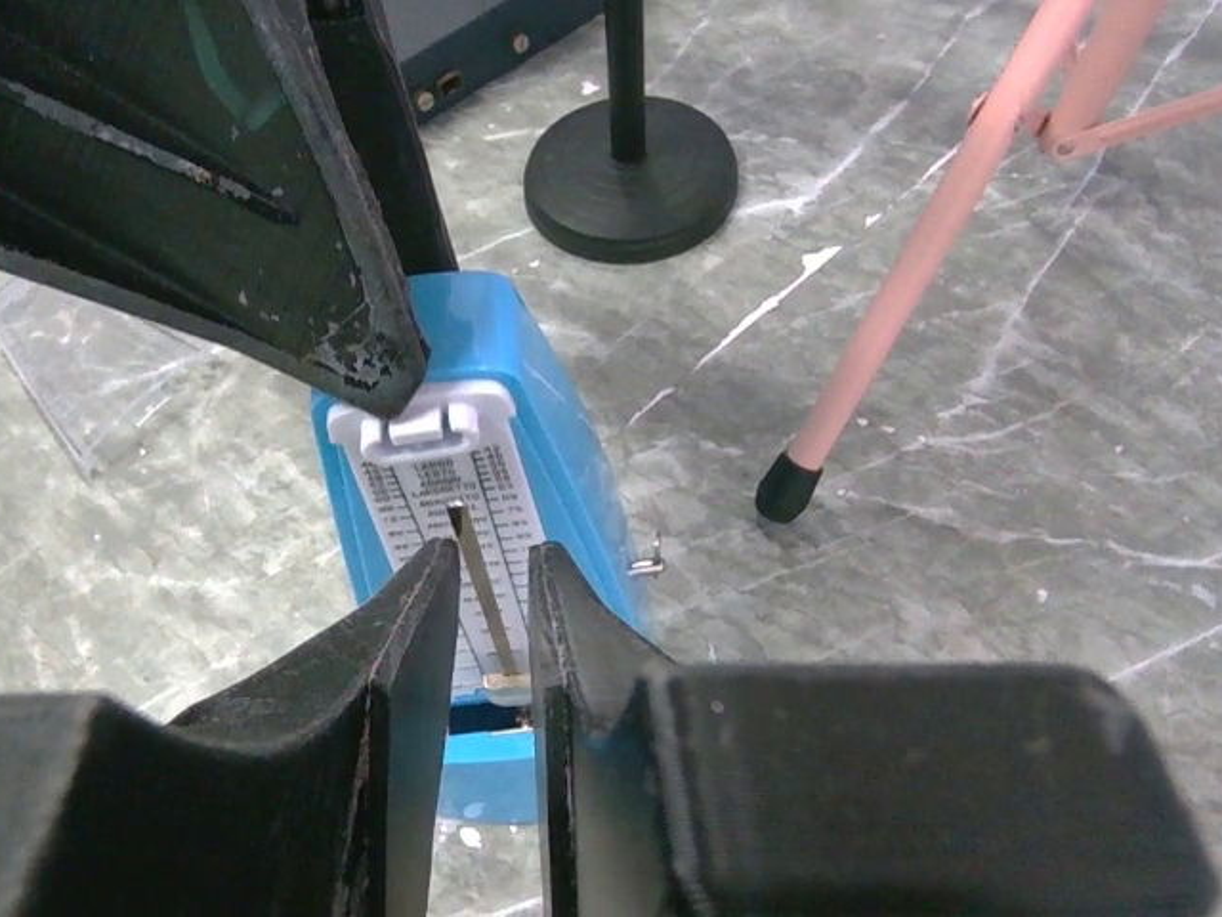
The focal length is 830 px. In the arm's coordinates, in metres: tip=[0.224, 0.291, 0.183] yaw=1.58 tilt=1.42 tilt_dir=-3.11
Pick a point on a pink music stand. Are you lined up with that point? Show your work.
Pink music stand: at (1108, 52)
Going straight down, the gripper lands at: (515, 611)
Offset right in the picture ≈ 0.223 m
Offset up in the picture ≈ 0.243 m
Picture right, in the arm's axes = (cos(yaw), sin(yaw)) = (cos(1.58), sin(1.58)) = (-0.009, 1.000)
Picture up, in the arm's axes = (-sin(yaw), cos(yaw)) = (-1.000, -0.009)
Move = offset right · picture right + offset up · picture up = 0.223 · (-0.009, 1.000) + 0.243 · (-1.000, -0.009) = (-0.245, 0.221) m
Target = tip + move = (0.224, 0.291) + (-0.245, 0.221) = (-0.021, 0.512) m
Distance to move = √((-0.245)² + 0.221²) = 0.330 m
Lined up (within 0.02 m)? 0.330 ≥ 0.02, so no
